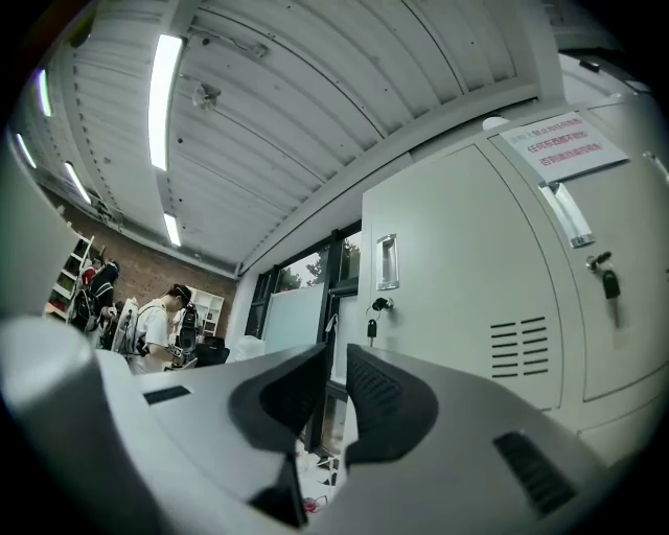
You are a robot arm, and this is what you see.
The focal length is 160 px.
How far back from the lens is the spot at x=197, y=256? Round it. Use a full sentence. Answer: The spot at x=197, y=256 has a depth from the camera of 11 feet.
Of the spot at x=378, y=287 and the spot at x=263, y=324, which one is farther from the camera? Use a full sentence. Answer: Of the spot at x=263, y=324 and the spot at x=378, y=287, the one with the larger depth is the spot at x=263, y=324.
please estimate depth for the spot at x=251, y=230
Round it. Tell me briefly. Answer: The depth of the spot at x=251, y=230 is 8 feet.
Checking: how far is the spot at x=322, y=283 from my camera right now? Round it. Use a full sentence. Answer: The z-distance from the camera to the spot at x=322, y=283 is 6 feet.
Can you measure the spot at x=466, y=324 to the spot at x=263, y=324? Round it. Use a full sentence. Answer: The 3D distance between the spot at x=466, y=324 and the spot at x=263, y=324 comes to 10 feet.
